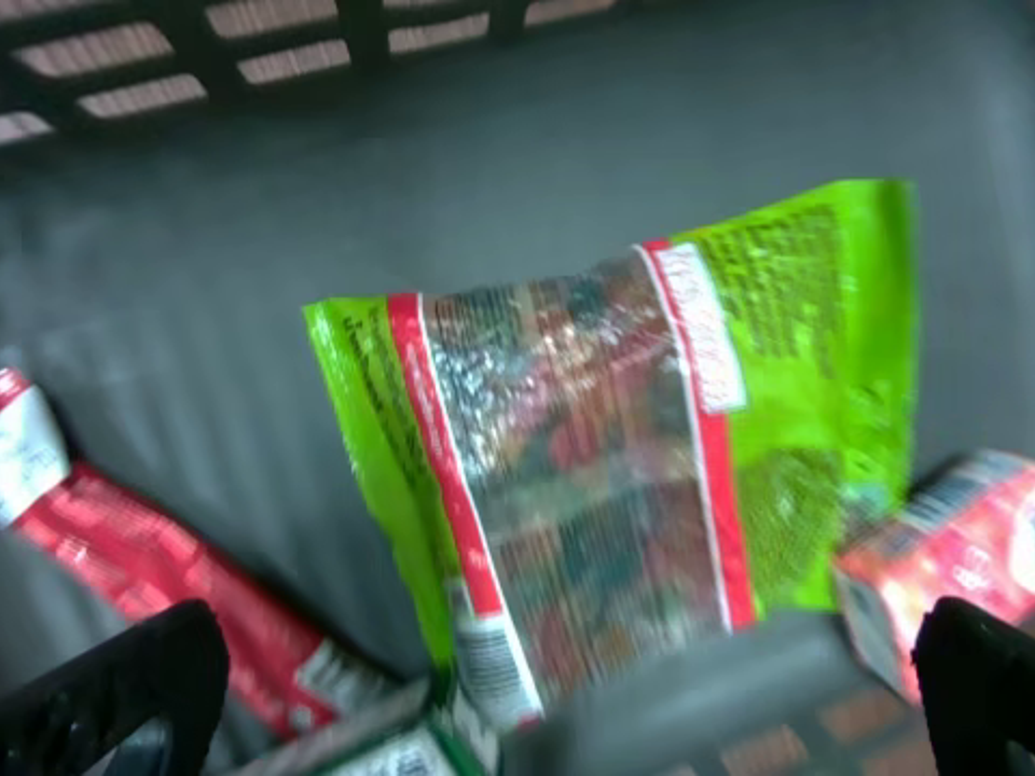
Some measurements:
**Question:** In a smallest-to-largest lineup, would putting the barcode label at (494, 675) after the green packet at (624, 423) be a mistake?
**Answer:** yes

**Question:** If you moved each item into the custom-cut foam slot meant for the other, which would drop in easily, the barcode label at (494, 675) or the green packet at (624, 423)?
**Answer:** the barcode label

